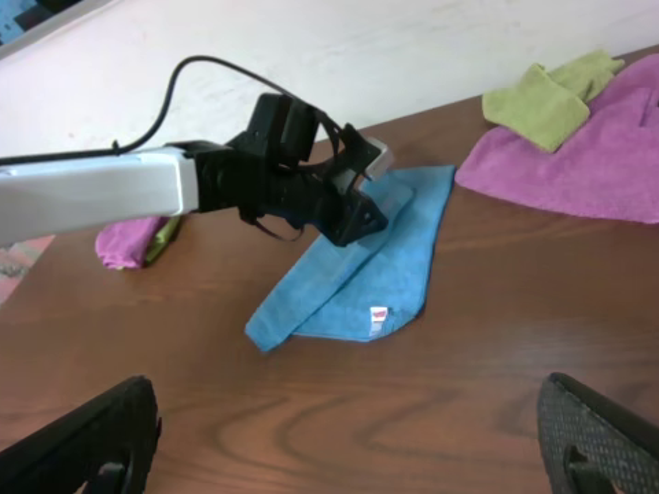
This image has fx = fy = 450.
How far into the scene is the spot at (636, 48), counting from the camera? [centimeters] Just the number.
65.6
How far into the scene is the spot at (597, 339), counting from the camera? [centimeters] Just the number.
40.8
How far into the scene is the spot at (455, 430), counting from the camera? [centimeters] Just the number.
41.0
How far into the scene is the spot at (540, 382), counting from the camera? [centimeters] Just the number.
40.5
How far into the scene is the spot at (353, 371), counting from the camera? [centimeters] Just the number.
49.9
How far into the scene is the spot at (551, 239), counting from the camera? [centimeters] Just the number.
50.1
